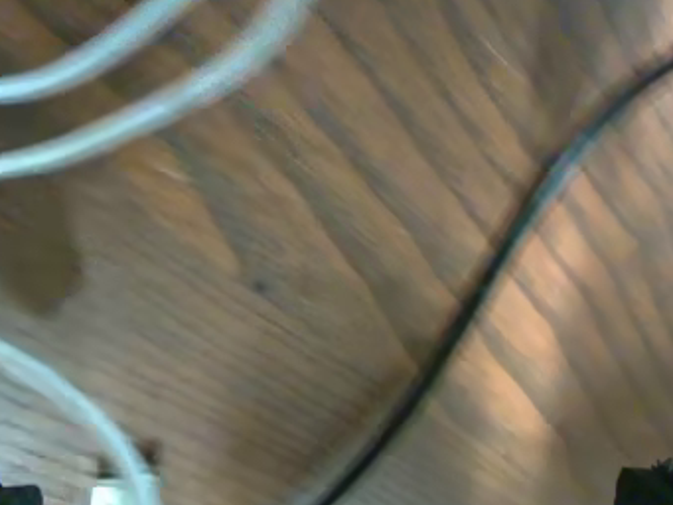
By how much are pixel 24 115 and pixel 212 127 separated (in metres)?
0.030

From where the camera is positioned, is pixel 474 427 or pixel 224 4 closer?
pixel 224 4

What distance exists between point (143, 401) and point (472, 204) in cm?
8.3

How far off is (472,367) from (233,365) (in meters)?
0.067

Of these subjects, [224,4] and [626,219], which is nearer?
[224,4]

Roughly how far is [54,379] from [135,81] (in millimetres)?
57

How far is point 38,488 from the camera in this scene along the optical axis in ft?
0.411

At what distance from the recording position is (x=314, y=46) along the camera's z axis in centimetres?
11.6

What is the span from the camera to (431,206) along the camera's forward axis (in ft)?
0.465

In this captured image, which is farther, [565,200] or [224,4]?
[565,200]

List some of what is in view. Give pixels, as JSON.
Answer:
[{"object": "slanting black cable", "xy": [464, 316]}, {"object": "white cable", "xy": [40, 371]}]

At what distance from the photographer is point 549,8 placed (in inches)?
5.33

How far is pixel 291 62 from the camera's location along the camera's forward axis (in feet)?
0.378

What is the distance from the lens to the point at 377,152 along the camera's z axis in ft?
0.427

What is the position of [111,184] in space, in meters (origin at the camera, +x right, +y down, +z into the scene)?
(-0.039, -0.012, 0.109)

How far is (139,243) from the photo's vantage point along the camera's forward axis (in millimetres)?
116

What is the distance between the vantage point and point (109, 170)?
4.27 inches

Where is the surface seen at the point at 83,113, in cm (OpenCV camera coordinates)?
(-4.1, -2.2, 10.3)
